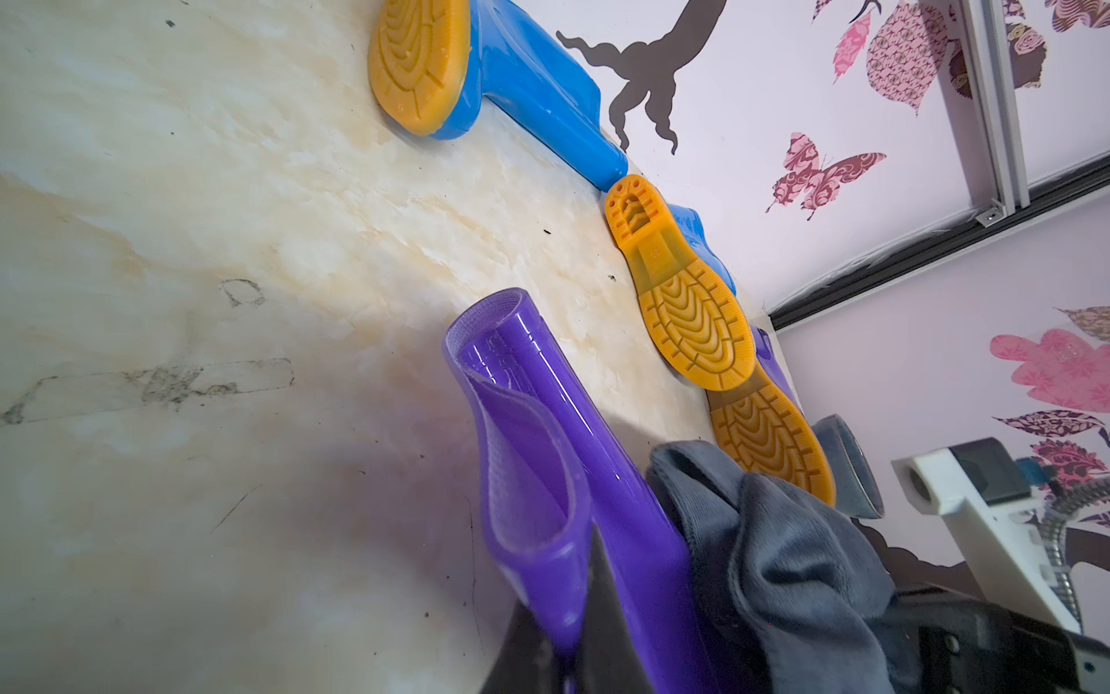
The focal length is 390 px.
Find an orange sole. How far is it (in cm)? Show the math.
Pixel: (695, 321)
Opposite edges: (606, 199), (741, 384)
Apparent size = √((741 − 606)² + (384 − 199)²) = 229 px
Actual size ≈ 23.2 cm
Distance = focal length × actual size ÷ apparent size = 390 × 23.2 ÷ 229 = 39.5 cm
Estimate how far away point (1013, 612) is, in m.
0.20
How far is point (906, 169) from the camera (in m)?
0.68
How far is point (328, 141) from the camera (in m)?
0.22
